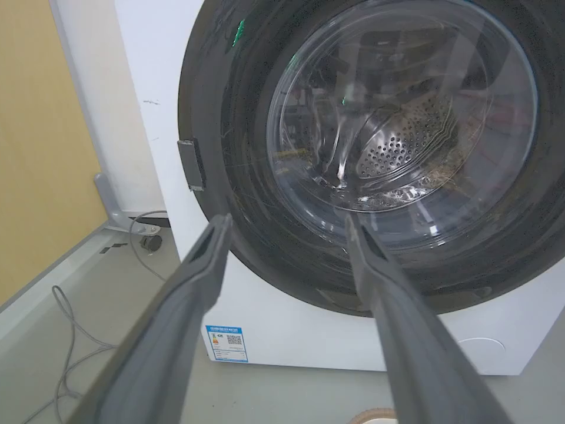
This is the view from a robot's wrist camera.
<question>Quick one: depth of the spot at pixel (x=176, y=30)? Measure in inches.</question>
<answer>12 in</answer>
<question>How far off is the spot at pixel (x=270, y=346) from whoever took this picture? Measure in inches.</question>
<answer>21 in</answer>
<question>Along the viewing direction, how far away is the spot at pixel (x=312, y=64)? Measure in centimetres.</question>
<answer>31 cm</answer>
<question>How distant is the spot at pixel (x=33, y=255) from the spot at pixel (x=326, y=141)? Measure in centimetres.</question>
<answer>87 cm</answer>
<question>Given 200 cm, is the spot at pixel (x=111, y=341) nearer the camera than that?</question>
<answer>Yes</answer>
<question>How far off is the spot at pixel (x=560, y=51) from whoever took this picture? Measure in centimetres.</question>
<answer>23 cm</answer>
